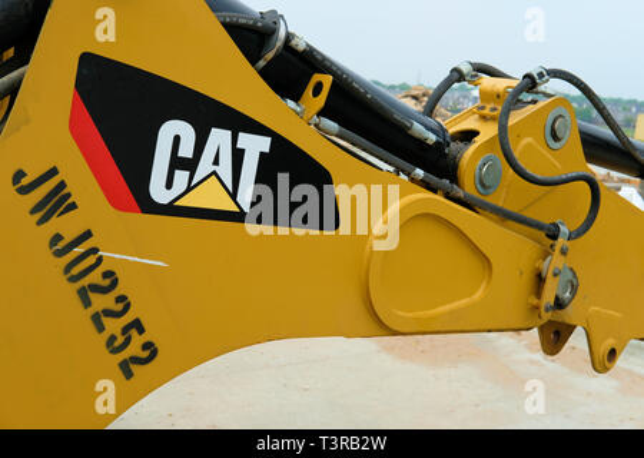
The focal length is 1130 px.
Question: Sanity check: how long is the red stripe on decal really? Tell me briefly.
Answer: About 0.26 m, I think.

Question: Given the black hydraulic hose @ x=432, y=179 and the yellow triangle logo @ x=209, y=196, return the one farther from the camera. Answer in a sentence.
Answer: I think the black hydraulic hose.

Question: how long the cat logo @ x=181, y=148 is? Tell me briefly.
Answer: About 0.56 m.

